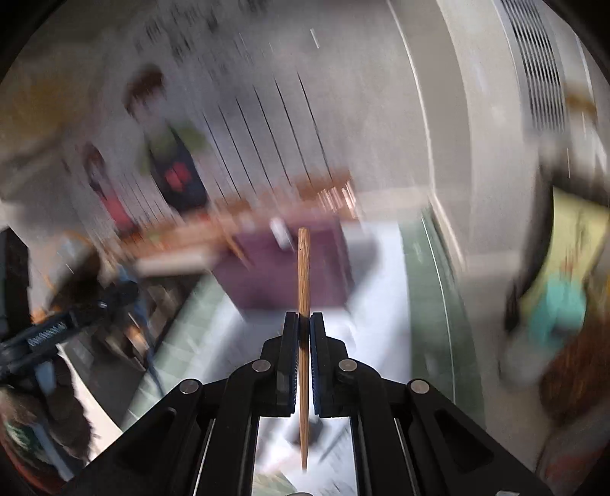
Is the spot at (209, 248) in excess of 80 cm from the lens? Nope
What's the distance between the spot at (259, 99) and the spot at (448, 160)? 31.9 cm
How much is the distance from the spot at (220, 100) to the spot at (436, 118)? 36.8 cm
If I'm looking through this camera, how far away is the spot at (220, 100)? 34.7 cm
